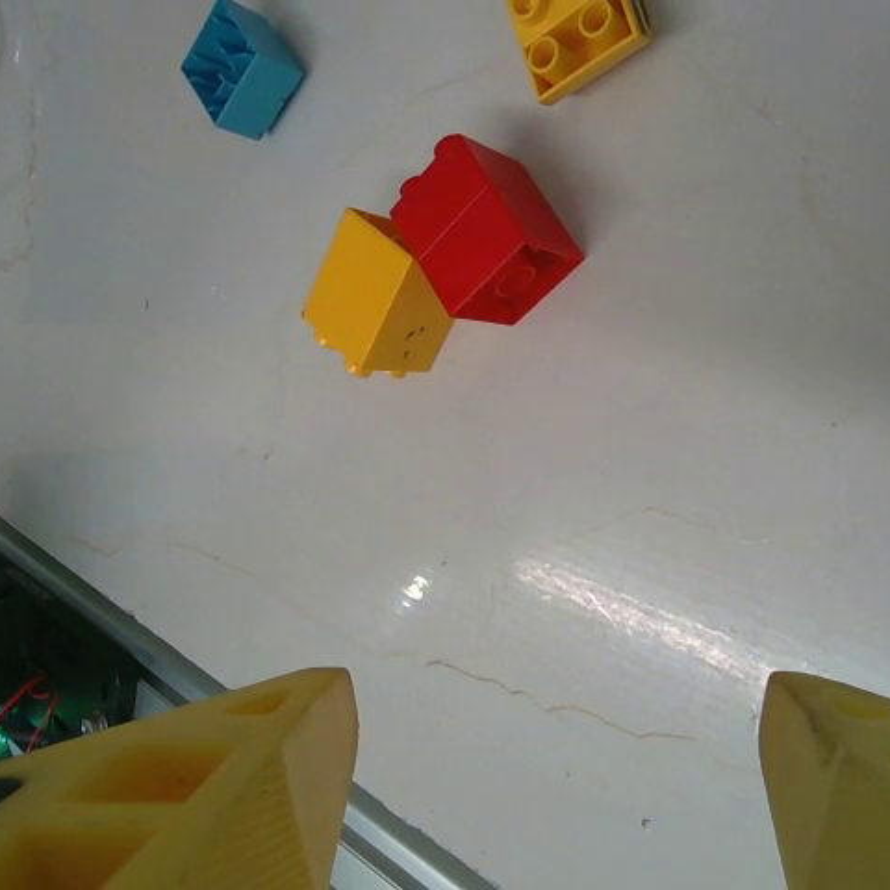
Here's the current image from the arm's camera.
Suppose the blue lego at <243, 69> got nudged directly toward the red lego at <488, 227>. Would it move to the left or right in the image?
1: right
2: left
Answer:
1
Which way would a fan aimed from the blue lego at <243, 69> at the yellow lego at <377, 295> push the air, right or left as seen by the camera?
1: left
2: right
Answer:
2
